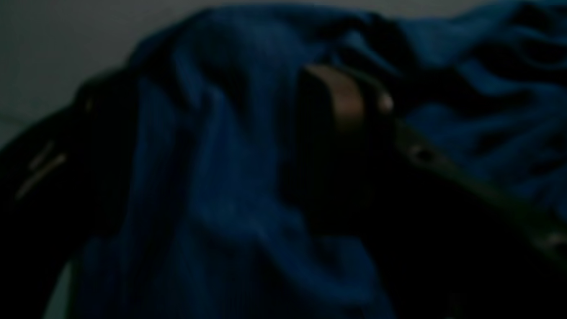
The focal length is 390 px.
lens-to-point at (228, 107) distance	19 centimetres.
the point at (561, 29) to the point at (173, 315) straight line	28 centimetres.
sensor-to-point at (249, 12) distance	20 centimetres.
